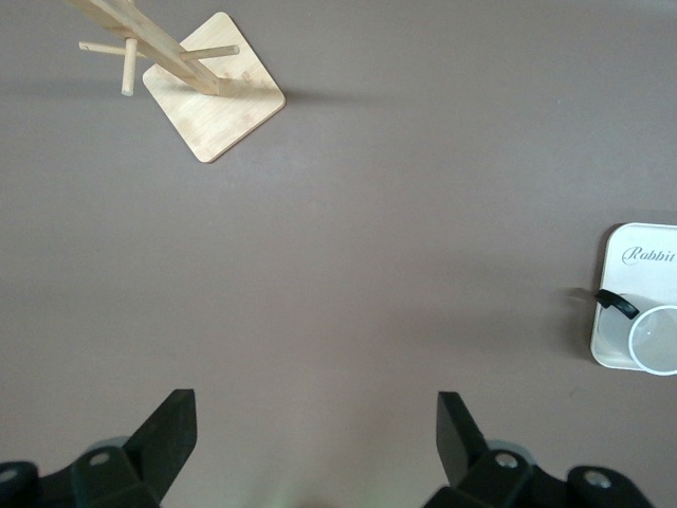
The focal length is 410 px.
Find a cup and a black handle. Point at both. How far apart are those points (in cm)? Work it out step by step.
Cup: at (636, 323), depth: about 53.2 cm
Black handle: at (607, 298), depth: about 58.0 cm
Offset in the image plane: about 2.8 cm
Depth offset = 58.0 - 53.2 = 4.8 cm
Straight-line distance = sqrt(offset in the image plane^2 + depth offset^2) = sqrt(2.8^2 + 4.8^2) = 5.6 cm
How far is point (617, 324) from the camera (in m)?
0.58
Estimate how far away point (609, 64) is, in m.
0.57
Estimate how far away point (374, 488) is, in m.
0.68
